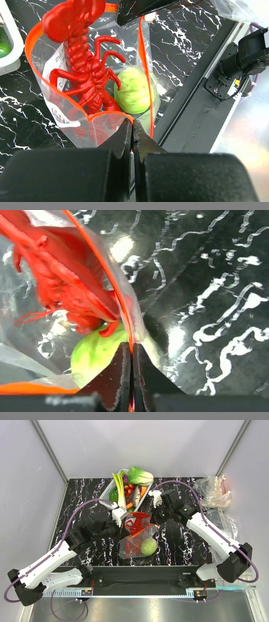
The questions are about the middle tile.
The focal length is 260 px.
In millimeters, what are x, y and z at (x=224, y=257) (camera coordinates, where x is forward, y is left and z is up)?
(320, -109, 65)

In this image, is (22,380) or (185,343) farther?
(22,380)

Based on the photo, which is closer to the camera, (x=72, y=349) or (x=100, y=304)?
(x=100, y=304)

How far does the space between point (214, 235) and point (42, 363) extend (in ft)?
0.989

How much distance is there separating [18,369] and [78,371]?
0.167m

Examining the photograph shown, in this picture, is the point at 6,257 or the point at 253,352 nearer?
the point at 253,352

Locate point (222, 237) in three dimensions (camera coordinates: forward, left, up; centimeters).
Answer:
(31.8, -10.6, 8.9)

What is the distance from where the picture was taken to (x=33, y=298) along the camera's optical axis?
15.23 inches

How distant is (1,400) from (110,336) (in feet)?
0.778

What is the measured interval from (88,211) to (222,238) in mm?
179

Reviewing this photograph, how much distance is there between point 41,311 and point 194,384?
239mm

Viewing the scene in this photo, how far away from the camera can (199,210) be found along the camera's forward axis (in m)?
0.321

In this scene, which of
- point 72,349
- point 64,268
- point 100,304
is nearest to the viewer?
point 64,268

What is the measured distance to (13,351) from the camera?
0.404 m

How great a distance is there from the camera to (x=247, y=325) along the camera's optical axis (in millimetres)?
321

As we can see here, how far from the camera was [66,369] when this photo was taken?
385 mm

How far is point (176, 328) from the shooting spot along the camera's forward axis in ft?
1.121

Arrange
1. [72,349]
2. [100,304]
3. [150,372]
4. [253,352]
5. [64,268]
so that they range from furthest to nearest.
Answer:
[72,349], [253,352], [100,304], [64,268], [150,372]

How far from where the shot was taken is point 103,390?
0.267 feet

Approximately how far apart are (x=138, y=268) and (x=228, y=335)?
14.3 centimetres

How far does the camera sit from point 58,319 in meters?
0.381

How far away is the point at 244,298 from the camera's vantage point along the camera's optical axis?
31.9 centimetres

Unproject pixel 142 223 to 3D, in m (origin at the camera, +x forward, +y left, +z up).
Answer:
(0.339, -0.010, 0.112)
